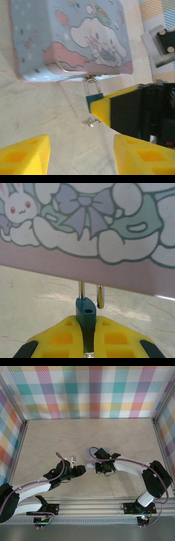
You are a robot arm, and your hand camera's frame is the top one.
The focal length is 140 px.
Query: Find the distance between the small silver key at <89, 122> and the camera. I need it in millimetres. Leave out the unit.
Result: 245
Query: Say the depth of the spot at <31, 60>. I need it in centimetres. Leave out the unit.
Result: 14.2
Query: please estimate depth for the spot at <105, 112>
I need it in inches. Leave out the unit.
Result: 6.6
